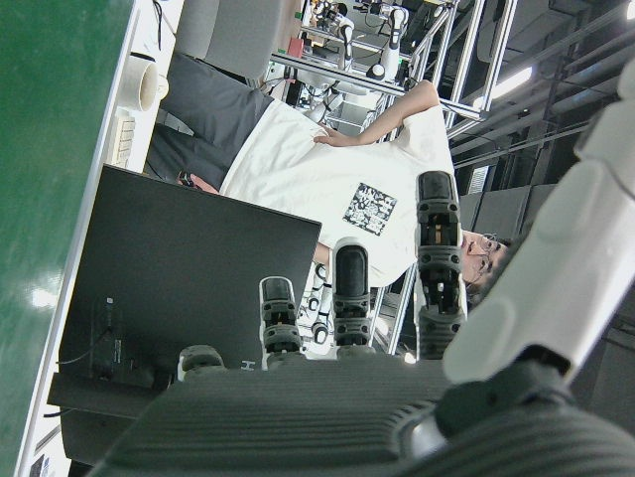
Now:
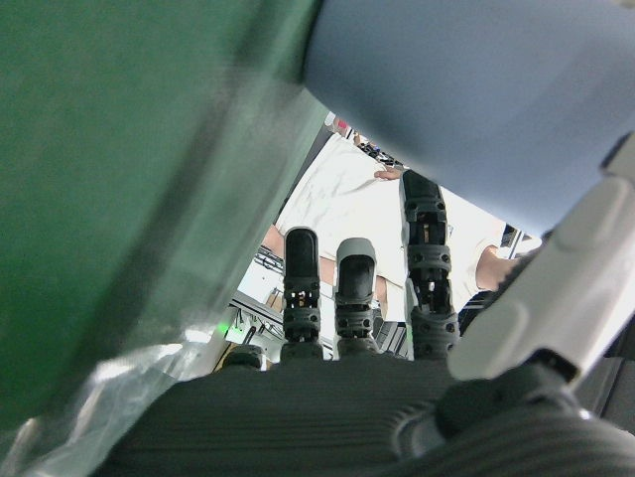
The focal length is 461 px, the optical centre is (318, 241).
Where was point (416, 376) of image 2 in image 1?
on the gripper
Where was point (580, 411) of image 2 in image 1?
on the gripper
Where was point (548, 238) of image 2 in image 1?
on the gripper
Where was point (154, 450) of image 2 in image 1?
on the gripper
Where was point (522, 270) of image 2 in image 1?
on the gripper
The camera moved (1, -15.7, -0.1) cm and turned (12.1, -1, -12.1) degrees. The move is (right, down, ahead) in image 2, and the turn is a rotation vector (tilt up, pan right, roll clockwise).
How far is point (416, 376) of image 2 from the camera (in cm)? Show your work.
Same point in image 1: it moves with the camera, so can't triangulate
Depth by eye ~ 9.0 cm
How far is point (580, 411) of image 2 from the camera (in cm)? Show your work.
Same point in image 1: it moves with the camera, so can't triangulate
Depth by eye ~ 6.4 cm
